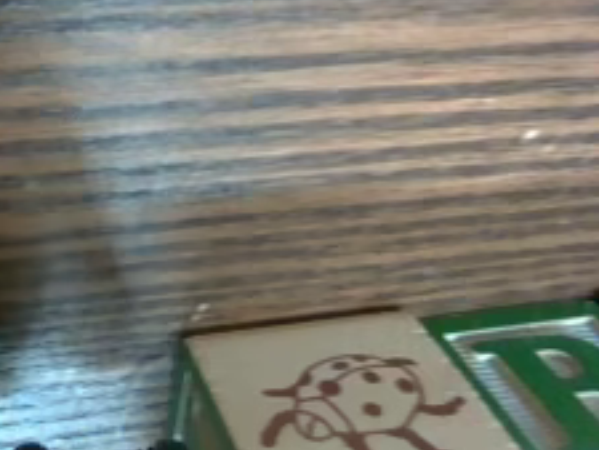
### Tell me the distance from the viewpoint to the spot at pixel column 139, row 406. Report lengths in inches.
4.3 in.

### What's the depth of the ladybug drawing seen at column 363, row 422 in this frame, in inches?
3.9 in.

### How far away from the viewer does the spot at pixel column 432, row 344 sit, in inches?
4.4 in.

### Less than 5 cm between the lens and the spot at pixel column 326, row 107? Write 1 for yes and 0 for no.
0

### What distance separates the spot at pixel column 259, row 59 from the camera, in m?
0.088 m.

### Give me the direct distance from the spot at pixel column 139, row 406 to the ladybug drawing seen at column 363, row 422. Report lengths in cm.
2.9 cm.

